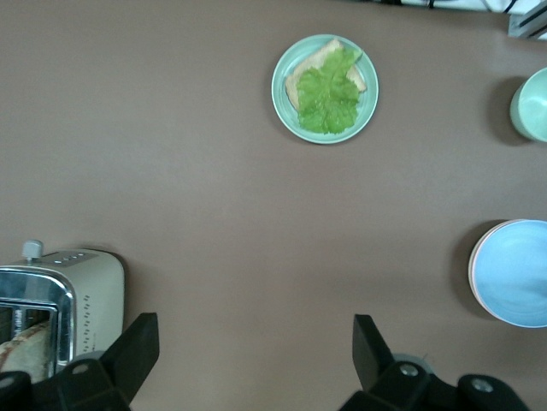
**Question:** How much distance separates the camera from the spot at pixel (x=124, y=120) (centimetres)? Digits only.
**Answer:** 63.2

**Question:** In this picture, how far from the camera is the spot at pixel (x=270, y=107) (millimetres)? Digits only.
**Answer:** 636

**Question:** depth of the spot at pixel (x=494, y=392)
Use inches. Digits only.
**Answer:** 3.7

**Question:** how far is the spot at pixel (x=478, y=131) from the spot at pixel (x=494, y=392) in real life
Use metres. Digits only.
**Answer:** 0.676

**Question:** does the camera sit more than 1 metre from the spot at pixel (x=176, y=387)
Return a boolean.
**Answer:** False

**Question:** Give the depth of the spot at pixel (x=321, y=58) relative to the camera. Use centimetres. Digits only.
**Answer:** 60.6

